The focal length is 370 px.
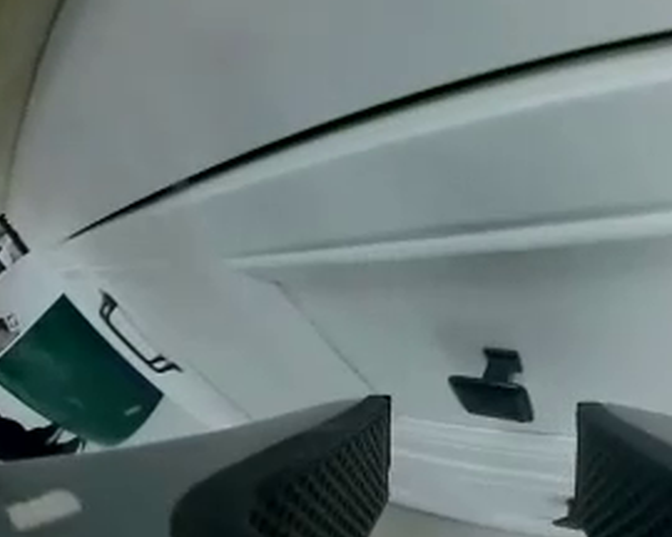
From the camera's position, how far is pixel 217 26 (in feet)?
0.38

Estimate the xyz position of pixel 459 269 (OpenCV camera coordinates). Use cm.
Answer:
(4.5, 0.1, 13.6)

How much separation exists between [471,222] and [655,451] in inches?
3.32

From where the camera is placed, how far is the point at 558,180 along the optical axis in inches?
3.47

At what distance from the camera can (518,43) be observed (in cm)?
7.0

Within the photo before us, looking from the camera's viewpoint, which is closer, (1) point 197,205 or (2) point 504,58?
(2) point 504,58

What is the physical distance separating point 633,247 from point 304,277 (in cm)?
14.5

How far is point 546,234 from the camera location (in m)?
0.10

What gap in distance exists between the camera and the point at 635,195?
77mm

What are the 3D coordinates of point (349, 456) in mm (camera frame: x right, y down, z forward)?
(1, 41, 83)

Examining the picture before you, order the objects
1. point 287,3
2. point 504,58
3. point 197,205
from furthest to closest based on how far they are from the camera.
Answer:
point 197,205, point 287,3, point 504,58

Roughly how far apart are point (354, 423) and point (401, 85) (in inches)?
3.46

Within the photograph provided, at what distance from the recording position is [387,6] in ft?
0.27

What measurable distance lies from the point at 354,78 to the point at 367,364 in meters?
0.17

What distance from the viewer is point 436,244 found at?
5.07 inches

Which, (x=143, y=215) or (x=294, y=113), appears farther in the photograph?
(x=143, y=215)

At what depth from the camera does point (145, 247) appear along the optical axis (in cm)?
27.7

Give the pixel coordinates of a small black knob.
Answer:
[489, 386]
